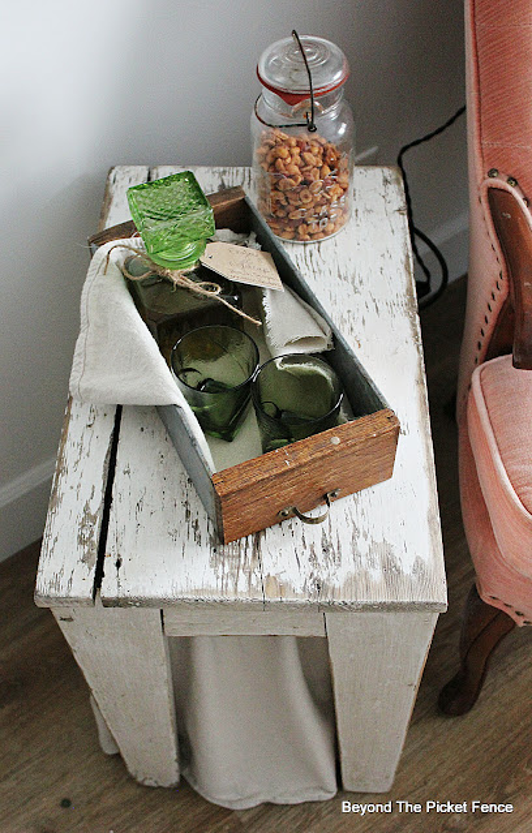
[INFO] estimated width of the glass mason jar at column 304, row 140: 0.10 m
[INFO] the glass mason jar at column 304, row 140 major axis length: 0.20 m
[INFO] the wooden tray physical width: 0.18 m
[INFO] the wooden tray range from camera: 1.03 m
